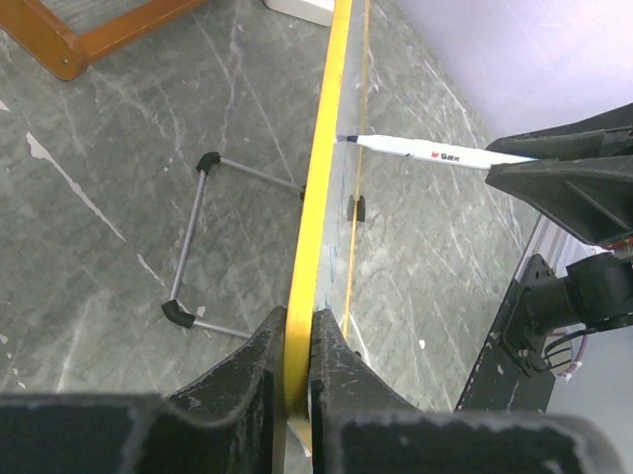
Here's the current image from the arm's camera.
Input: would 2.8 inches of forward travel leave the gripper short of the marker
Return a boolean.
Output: true
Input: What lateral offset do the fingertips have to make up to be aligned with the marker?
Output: right 2.8 inches
